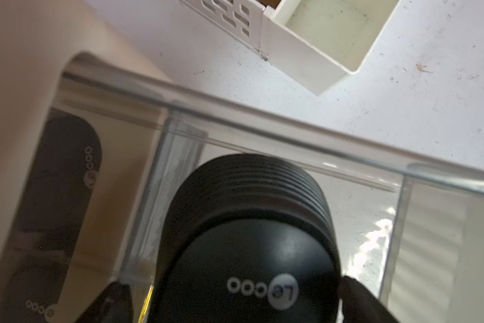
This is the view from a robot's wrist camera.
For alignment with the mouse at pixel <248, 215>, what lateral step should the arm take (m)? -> 0.005 meters to the right
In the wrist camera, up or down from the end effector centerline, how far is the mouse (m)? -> 0.027 meters up
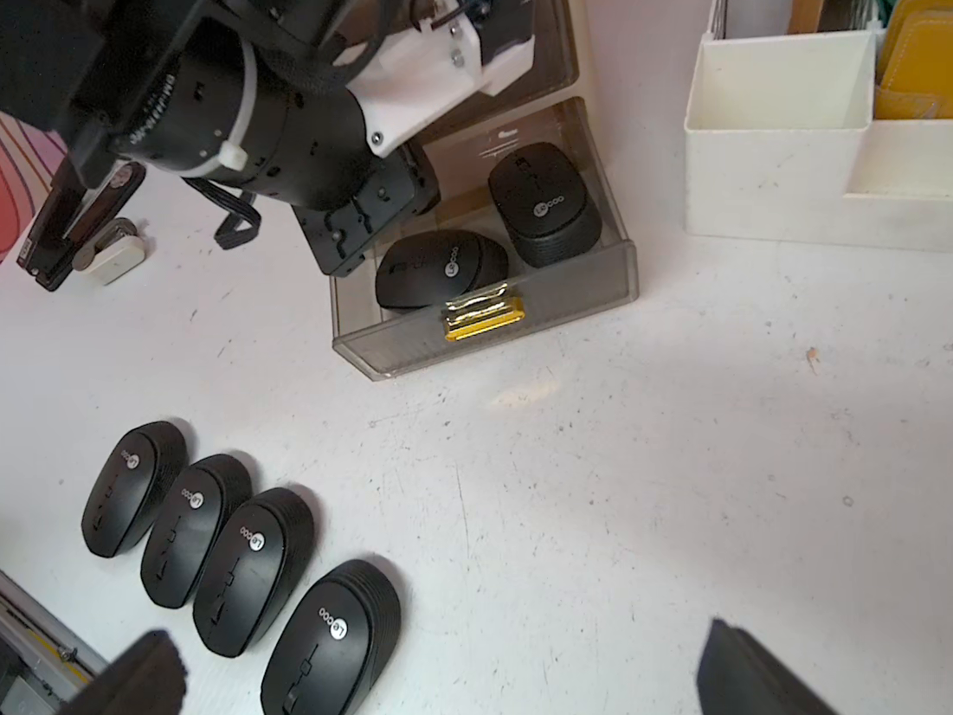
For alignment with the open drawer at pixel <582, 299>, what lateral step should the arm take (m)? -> 0.082 meters to the right
